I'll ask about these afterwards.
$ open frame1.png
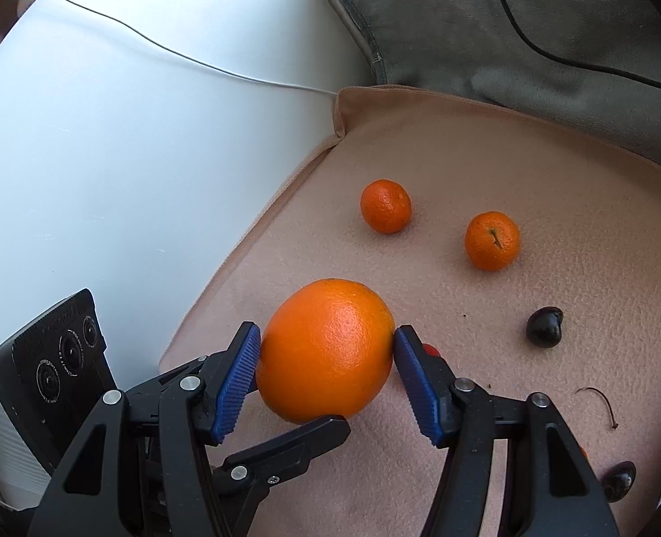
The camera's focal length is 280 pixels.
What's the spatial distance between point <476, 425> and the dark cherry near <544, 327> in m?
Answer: 0.097
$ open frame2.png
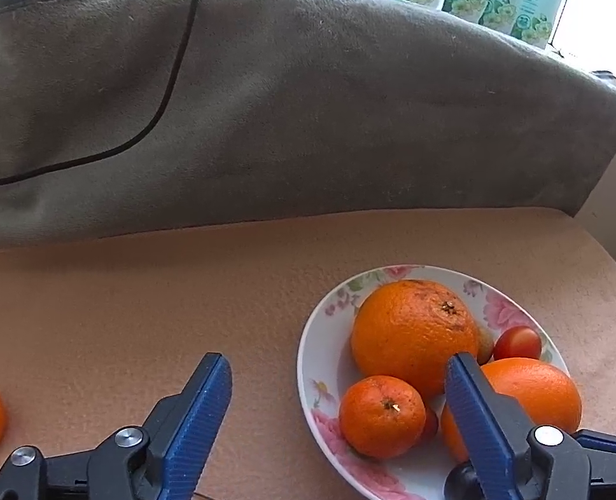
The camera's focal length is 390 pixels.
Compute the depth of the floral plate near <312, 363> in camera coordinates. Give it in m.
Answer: 0.202
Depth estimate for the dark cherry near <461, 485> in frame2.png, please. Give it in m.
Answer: 0.147
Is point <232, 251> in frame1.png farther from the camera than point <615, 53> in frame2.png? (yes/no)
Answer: No.
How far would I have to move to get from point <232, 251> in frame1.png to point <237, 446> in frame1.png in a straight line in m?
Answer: 0.203
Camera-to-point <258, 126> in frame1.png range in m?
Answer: 0.251
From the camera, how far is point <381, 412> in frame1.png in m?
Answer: 0.154
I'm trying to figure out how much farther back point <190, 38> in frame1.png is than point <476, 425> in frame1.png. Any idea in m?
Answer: 0.104
